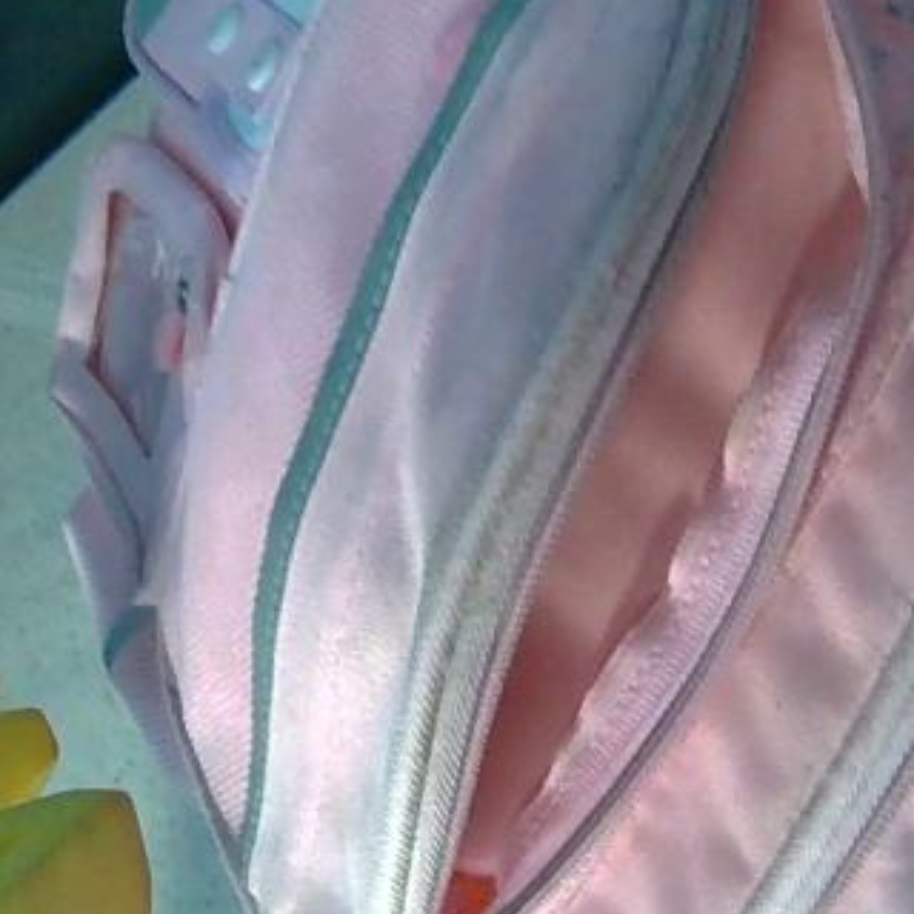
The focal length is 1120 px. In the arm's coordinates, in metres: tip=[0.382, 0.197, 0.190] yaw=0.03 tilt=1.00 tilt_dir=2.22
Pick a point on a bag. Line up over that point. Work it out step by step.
Bag: pixel (755, 338)
Going straight down, the gripper lands at: (802, 830)
Gap right in the image ≈ -0.020 m
Gap up in the image ≈ 0.071 m
Image right, in the arm's axes = (cos(yaw), sin(yaw)) = (cos(0.03), sin(0.03)) = (1.000, 0.030)
Image up, in the arm's axes = (-sin(yaw), cos(yaw)) = (-0.030, 1.000)
Move = gap right × image right + gap up × image up = -0.020 × (1.000, 0.030) + 0.071 × (-0.030, 1.000) = (-0.022, 0.070) m
Target = tip + move = (0.382, 0.197) + (-0.022, 0.070) = (0.360, 0.267) m
Length of the move = √((-0.022)² + 0.070²) = 0.073 m
Lined up before moving (within 0.02 m)? 0.073 ≥ 0.02, so no
